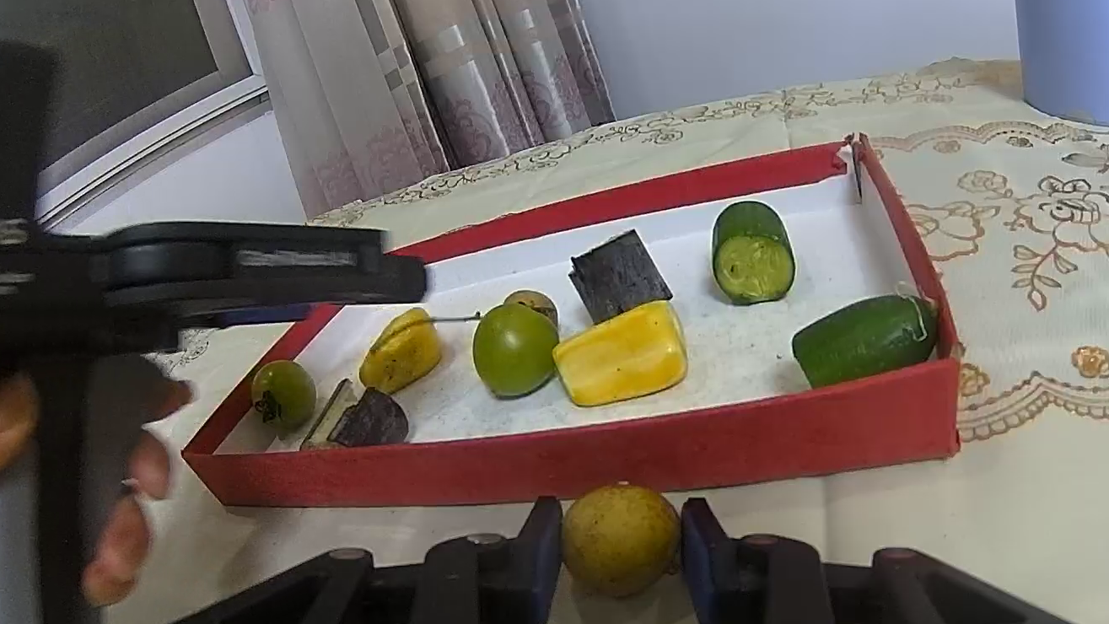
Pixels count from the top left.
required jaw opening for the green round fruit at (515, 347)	32 millimetres
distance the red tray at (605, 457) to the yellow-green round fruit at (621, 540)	47 millimetres
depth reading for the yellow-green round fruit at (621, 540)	131 millimetres
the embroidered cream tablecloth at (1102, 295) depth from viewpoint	193 millimetres
